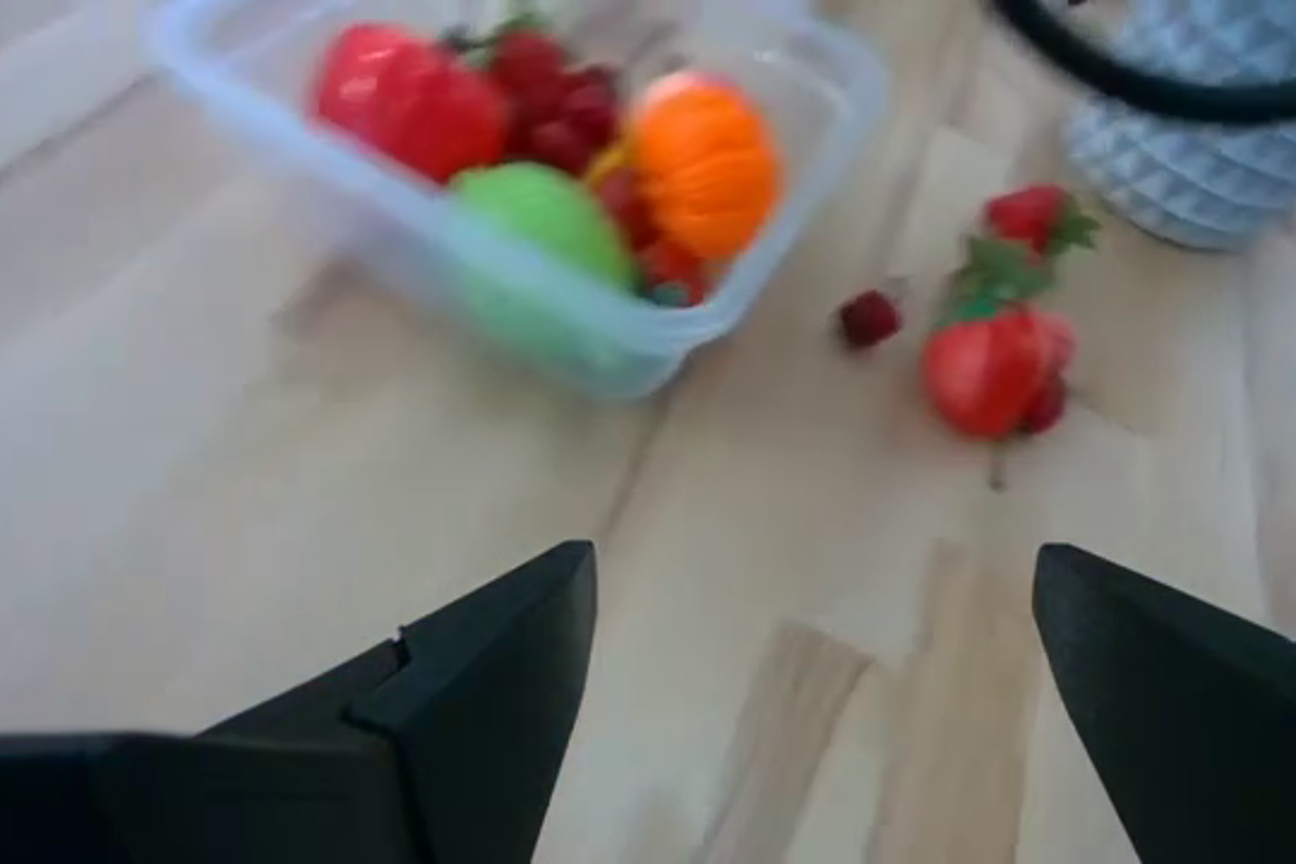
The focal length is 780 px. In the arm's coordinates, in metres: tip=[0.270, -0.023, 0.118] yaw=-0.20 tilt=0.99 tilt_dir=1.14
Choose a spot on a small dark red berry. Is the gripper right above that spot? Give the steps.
Small dark red berry: pixel (870, 313)
Where the gripper would land: (638, 762)
Gap right in the image: about 0.069 m
Gap up in the image: about 0.158 m
Image right, in the arm's axes = (cos(yaw), sin(yaw)) = (cos(-0.20), sin(-0.20)) = (0.980, -0.199)
Image up, in the arm's axes = (-sin(yaw), cos(yaw)) = (0.199, 0.980)
Move = gap right * image right + gap up * image up = 0.069 * (0.980, -0.199) + 0.158 * (0.199, 0.980) = (0.099, 0.141) m
Target = tip + move = (0.270, -0.023) + (0.099, 0.141) = (0.369, 0.118) m
Distance to move = sqrt(0.099^2 + 0.141^2) = 0.172 m
Lined up (within 0.02 m)? 0.172 >= 0.02, so no
